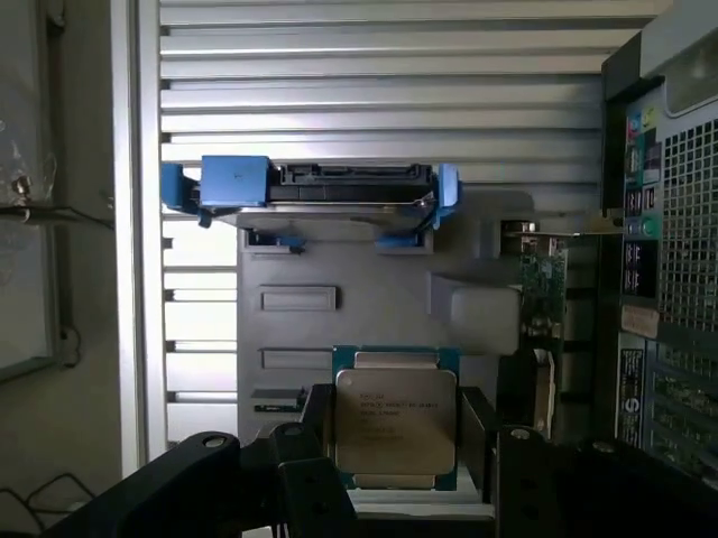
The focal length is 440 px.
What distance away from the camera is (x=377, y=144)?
0.329 metres

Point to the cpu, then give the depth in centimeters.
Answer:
[396, 421], 13.5 centimeters

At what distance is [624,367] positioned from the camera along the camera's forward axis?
12.23 inches

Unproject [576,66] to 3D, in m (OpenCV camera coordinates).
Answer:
(0.159, -0.152, 0.320)

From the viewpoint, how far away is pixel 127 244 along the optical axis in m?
0.336

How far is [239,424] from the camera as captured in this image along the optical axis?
33.3cm

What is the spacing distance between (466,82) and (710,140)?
15.8 cm

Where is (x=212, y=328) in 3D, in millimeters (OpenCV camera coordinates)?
(-112, 42, 339)

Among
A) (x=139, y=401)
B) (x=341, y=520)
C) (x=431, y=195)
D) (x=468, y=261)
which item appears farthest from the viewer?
(x=139, y=401)

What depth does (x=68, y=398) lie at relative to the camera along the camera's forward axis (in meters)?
1.192

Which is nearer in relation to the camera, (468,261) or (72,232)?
(468,261)

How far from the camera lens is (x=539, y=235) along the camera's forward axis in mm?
258

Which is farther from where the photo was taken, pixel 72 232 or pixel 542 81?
pixel 72 232

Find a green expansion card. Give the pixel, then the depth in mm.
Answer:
(542, 280), 266 mm

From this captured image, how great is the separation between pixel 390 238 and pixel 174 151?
0.178 m

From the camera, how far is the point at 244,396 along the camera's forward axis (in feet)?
1.089

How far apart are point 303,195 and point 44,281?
1191 mm

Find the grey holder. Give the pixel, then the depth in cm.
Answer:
(336, 302), 32.6 cm

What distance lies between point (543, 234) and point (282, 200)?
15.4 centimetres

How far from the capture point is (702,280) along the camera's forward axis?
236mm
